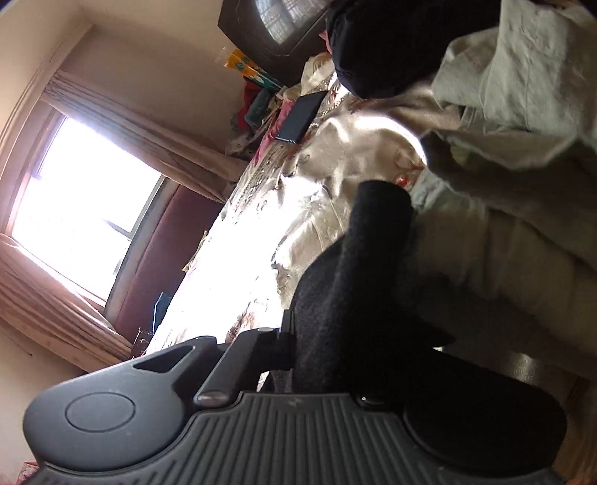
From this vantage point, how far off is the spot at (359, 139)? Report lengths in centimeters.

About 31.9 centimeters.

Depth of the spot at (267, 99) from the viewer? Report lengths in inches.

56.8 inches, roughly.

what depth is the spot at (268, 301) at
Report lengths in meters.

Looks like 0.346 meters.

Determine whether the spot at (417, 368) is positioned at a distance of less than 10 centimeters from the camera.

yes

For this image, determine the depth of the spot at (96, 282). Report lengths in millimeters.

2094 millimeters, roughly.

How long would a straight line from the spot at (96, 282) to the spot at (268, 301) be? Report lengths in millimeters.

Looks like 2523 millimeters.

